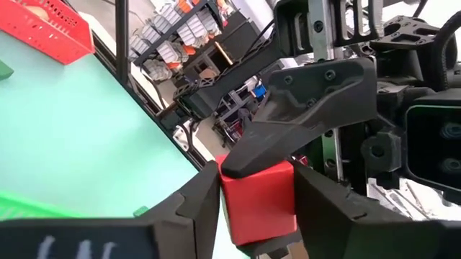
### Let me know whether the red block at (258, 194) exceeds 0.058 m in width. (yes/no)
no

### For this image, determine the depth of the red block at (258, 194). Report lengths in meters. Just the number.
0.088

